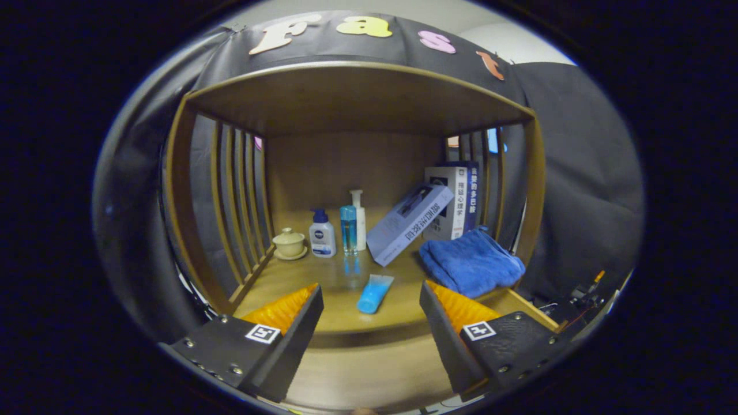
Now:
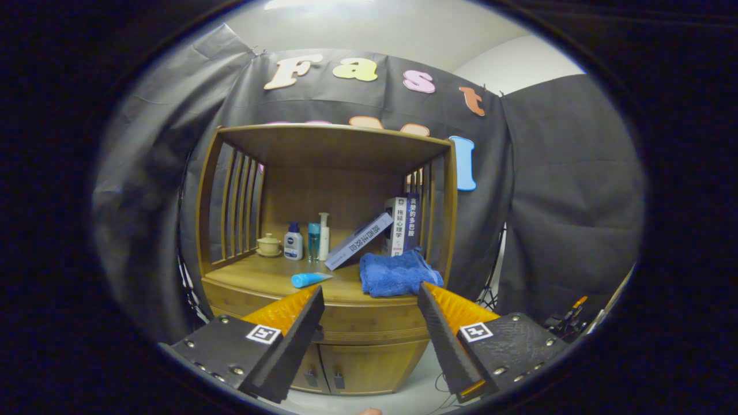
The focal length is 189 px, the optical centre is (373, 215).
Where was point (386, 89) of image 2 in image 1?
[405, 45]
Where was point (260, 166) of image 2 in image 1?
[258, 140]
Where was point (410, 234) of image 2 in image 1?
[472, 210]
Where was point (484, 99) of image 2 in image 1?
[499, 65]
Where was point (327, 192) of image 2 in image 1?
[353, 164]
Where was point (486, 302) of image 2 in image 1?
hidden
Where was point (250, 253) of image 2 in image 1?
[268, 260]
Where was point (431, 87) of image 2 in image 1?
[451, 48]
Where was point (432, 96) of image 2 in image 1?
[454, 56]
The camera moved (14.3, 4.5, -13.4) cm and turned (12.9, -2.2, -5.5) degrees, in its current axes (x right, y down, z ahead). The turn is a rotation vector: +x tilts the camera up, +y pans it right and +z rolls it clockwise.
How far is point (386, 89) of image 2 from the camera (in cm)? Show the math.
Same point in image 1: (405, 45)
Lens distortion: too large to triangulate
Depth by eye ≈ 68.6 cm
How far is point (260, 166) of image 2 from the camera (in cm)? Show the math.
Same point in image 1: (258, 140)
Lens distortion: too large to triangulate
Depth by eye ≈ 61.0 cm
